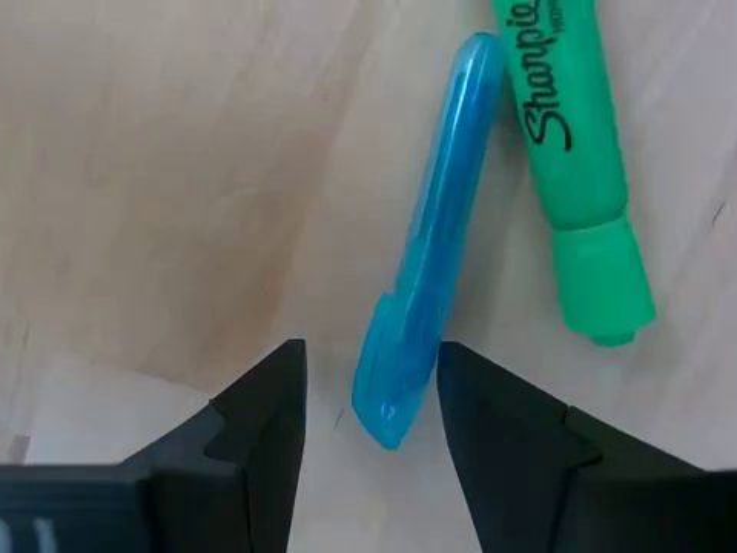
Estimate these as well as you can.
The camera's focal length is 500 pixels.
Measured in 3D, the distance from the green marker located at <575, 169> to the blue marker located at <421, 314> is 4 centimetres.
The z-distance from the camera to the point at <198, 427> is 6 centimetres.
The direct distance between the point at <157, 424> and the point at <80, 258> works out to 4 centimetres.
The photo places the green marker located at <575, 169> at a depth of 10 centimetres.
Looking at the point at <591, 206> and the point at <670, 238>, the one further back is the point at <670, 238>.
